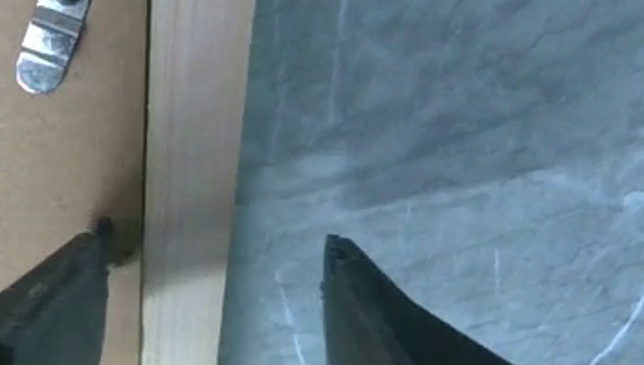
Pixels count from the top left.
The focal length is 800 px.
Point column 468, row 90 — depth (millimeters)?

Estimated at 151 millimeters.

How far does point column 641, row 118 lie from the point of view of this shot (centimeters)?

Depth: 15.8 centimeters.

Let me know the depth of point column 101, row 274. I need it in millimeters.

It's roughly 136 millimeters from the lens.

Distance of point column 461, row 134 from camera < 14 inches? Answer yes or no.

yes

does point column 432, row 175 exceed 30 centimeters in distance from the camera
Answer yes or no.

no

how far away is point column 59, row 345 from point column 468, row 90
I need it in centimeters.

Approximately 8.6 centimeters.

